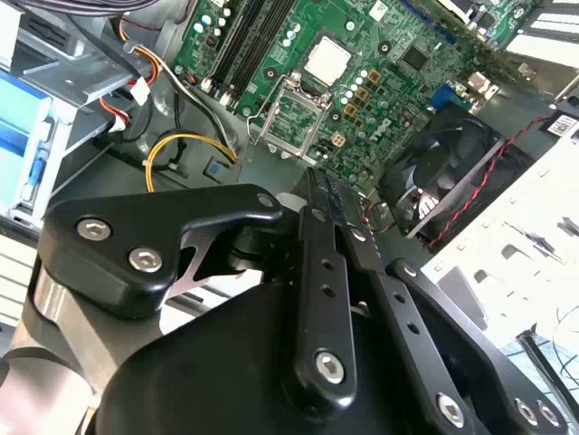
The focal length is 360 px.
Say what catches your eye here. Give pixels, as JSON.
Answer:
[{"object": "cpu", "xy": [327, 60]}, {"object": "black fan", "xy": [435, 171]}]

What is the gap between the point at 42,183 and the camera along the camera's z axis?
6.9cm

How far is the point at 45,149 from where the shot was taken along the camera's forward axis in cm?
6.6

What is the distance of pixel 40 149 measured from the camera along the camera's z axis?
0.07 metres

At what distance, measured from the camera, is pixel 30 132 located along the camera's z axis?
0.06m
